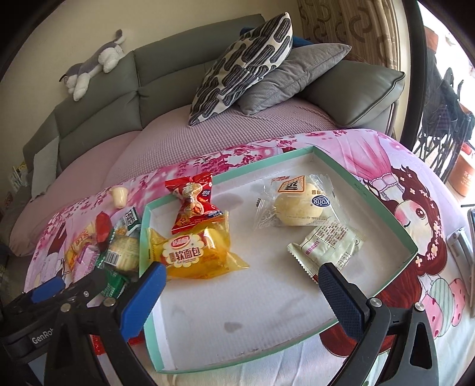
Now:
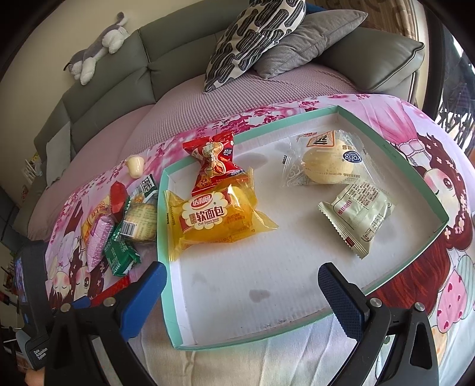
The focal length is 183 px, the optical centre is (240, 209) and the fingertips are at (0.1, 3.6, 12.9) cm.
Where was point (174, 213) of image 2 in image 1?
[155, 251]
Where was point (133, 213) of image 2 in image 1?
[117, 243]
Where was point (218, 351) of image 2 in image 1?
[197, 375]
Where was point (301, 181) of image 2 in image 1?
[273, 223]
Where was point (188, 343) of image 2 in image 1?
[169, 368]
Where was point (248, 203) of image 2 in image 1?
[223, 245]
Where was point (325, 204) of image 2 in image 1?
[294, 245]
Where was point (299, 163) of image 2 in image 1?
[270, 208]
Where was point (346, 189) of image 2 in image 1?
[314, 230]
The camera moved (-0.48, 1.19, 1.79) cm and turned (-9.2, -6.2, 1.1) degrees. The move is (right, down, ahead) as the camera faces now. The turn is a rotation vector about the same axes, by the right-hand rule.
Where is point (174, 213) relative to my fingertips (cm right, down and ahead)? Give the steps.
Same point in image 1: (155, 251)
Lens distortion: too large to triangulate
Depth ≈ 16.2 cm
Right of the camera ≈ -6.2 cm
Down from the camera ≈ 0.4 cm
From the fingertips = (right, down, depth) − fingertips = (-6.2, 0.4, 16.2) − (0.1, 3.6, 12.9) = (-6.3, -3.2, 3.3) cm
Between the fingers? no
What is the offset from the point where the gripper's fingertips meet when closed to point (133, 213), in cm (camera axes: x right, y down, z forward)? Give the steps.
Same point in image 1: (117, 243)
Lens distortion: too large to triangulate
Depth ≈ 20.5 cm
Right of the camera ≈ -13.7 cm
Down from the camera ≈ 0.4 cm
From the fingertips = (right, down, depth) − fingertips = (-13.7, 0.4, 20.5) − (0.1, 3.6, 12.9) = (-13.8, -3.2, 7.6) cm
Between the fingers? no
